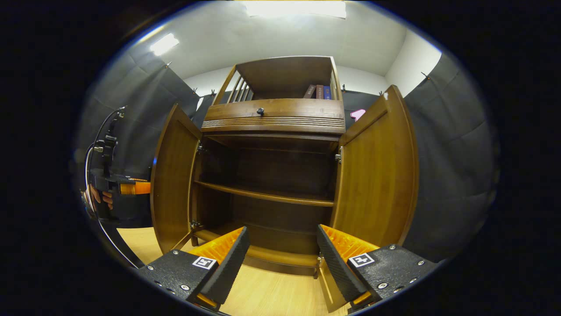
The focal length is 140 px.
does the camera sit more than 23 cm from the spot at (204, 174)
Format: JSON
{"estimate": true}

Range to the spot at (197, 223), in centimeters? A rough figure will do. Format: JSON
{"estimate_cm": 50}

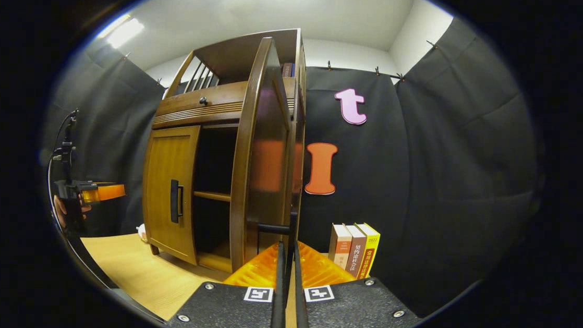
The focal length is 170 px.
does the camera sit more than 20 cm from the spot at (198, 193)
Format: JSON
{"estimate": true}

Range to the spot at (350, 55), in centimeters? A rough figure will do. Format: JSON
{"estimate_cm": 154}

